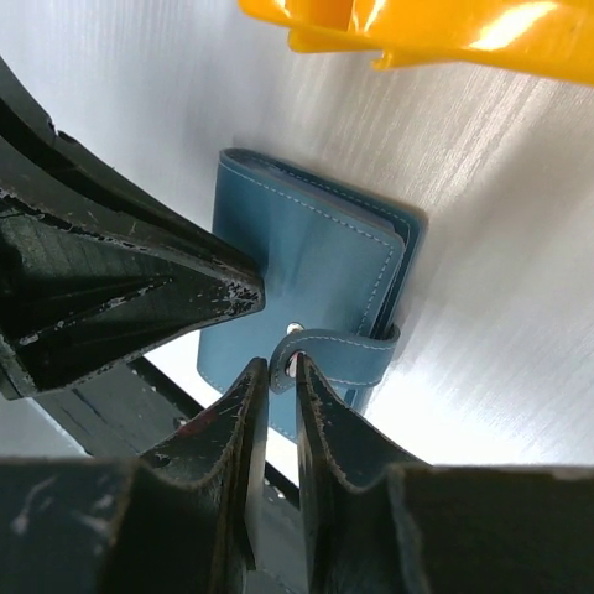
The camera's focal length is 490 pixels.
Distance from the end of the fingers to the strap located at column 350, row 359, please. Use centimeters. 2.8 cm
